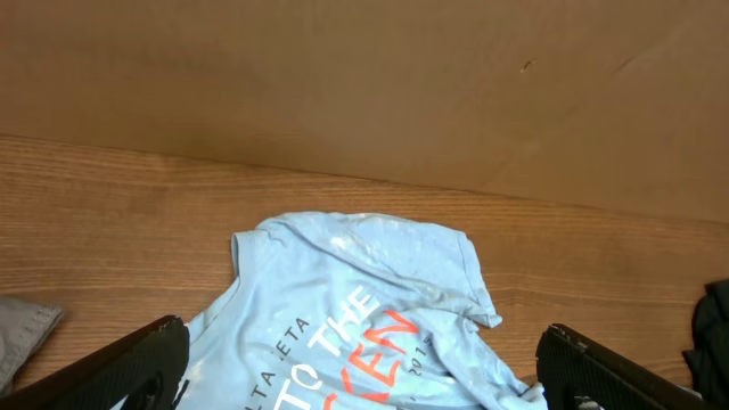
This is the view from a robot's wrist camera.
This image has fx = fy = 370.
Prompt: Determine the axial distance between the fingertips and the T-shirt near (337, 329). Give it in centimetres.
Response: approx. 23 centimetres

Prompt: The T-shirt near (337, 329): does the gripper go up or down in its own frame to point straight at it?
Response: down

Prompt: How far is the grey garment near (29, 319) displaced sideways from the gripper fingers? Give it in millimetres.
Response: left by 257 millimetres

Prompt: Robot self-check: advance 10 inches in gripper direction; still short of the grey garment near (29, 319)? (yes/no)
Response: no

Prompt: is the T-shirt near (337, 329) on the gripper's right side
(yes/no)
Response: no

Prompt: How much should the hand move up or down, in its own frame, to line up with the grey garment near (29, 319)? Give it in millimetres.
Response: down by 128 millimetres

